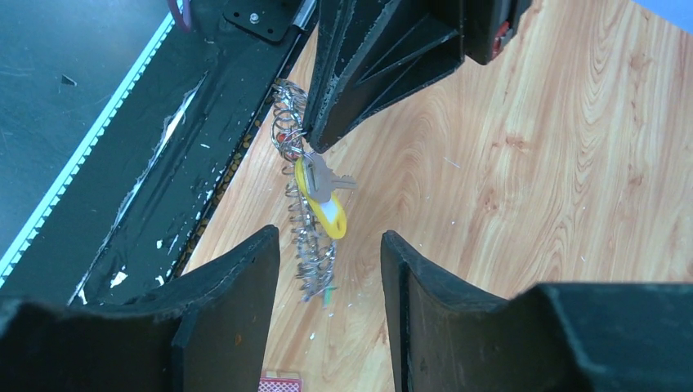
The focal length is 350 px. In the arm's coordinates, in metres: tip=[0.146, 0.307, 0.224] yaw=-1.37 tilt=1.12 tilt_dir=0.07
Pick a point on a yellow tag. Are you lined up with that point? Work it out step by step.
Yellow tag: at (328, 211)
Where the gripper would land if lowered straight down: (284, 259)
Offset right in the picture ≈ 0.005 m
Offset up in the picture ≈ 0.014 m
Picture right, in the arm's axes = (cos(yaw), sin(yaw)) = (cos(-1.37), sin(-1.37)) = (0.199, -0.980)
Picture up, in the arm's axes = (-sin(yaw), cos(yaw)) = (0.980, 0.199)
Move = offset right × picture right + offset up × picture up = 0.005 × (0.199, -0.980) + 0.014 × (0.980, 0.199) = (0.015, -0.002) m
Goal = tip + move = (0.146, 0.307) + (0.015, -0.002) = (0.161, 0.305) m
Distance to move = √(0.015² + (-0.002)²) = 0.015 m
Lined up (within 0.02 m)? 0.015 < 0.02, so yes
